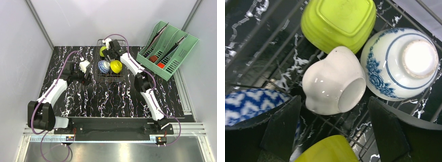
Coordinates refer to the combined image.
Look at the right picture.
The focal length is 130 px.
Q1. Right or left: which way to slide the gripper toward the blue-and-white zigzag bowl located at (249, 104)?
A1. Left.

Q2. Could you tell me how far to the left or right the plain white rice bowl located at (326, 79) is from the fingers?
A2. Left by 0.7 cm.

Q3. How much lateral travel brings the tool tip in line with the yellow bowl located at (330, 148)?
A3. Left by 0.3 cm.

